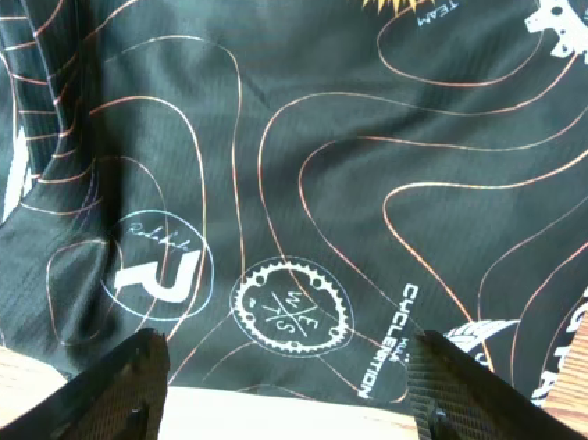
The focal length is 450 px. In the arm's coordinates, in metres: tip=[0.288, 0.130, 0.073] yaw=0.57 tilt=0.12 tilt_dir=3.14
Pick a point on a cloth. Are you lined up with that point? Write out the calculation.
Cloth: pixel (307, 150)
Where the gripper would land: (306, 226)
Gap right in the picture ~ 0.000 m
Gap up in the picture ~ 0.026 m
Picture right, in the arm's axes = (cos(yaw), sin(yaw)) = (cos(0.57), sin(0.57)) = (0.842, 0.540)
Picture up, in the arm's axes = (-sin(yaw), cos(yaw)) = (-0.540, 0.842)
Move = gap right * picture right + gap up * picture up = 0.000 * (0.842, 0.540) + 0.026 * (-0.540, 0.842) = (-0.014, 0.022) m
New position = tip + move = (0.288, 0.130) + (-0.014, 0.022) = (0.274, 0.152) m
Distance to move = sqrt((-0.014)**2 + 0.022**2) = 0.026 m
Lined up (within 0.02 m)? 0.026 >= 0.02, so no
